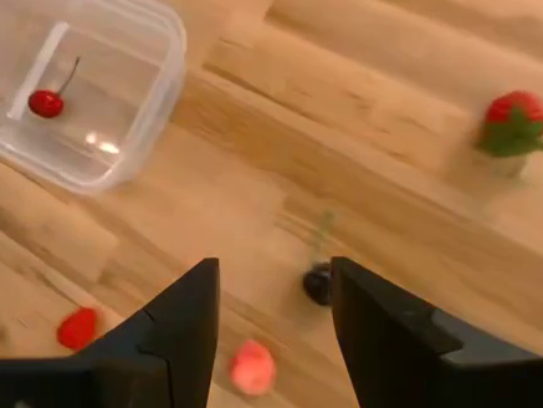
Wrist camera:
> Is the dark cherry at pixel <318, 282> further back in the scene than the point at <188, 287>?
Yep
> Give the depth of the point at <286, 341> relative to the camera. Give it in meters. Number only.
0.25
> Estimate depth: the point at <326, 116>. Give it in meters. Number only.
0.26
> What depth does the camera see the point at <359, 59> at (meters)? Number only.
0.27
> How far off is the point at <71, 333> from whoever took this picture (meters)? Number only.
0.25
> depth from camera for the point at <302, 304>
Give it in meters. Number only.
0.25
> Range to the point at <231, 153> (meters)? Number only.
0.27
